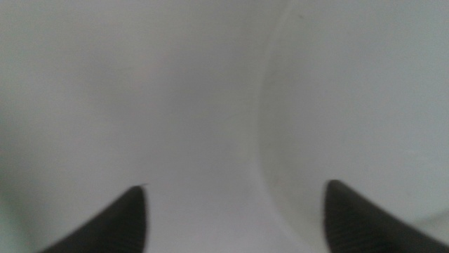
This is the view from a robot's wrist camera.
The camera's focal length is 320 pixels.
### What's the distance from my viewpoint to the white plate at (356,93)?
6.7 inches

